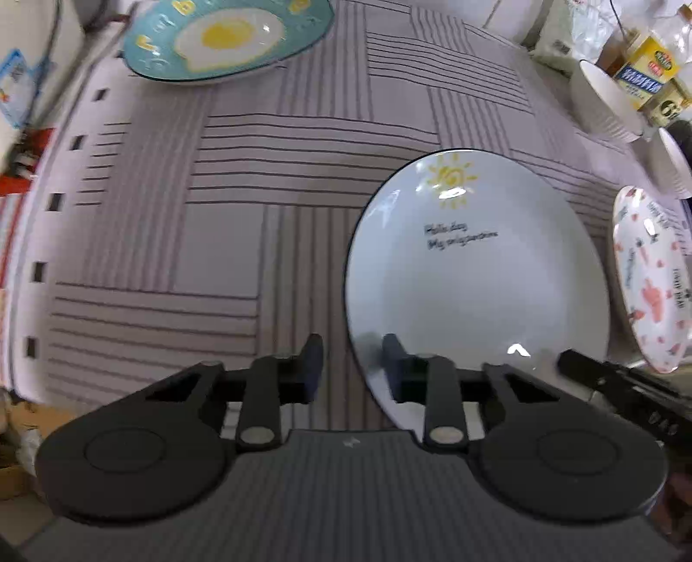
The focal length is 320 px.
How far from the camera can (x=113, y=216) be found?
0.17 metres

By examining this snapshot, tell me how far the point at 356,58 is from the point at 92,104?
0.754 ft

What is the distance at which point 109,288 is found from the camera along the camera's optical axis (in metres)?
0.16

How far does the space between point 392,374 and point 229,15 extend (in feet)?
1.08

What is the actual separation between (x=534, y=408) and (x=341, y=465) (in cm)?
4.9

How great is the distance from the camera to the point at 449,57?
263 millimetres

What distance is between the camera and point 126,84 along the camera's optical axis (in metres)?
0.20

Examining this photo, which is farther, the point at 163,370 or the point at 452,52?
the point at 452,52

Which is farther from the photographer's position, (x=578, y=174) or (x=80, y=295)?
(x=578, y=174)

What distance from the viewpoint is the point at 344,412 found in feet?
0.54

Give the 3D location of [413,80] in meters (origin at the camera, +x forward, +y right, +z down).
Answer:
(0.240, 0.067, -0.160)

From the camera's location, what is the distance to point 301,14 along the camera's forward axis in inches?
9.34

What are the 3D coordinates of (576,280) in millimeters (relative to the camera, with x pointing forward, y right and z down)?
(205, 192, 12)

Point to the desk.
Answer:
(225, 172)

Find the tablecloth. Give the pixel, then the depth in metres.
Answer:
(216,207), 0.181 metres

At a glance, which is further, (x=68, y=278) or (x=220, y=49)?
(x=220, y=49)

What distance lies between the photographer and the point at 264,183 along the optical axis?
190mm

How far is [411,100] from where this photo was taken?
0.23 meters

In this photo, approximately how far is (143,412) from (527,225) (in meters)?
0.25
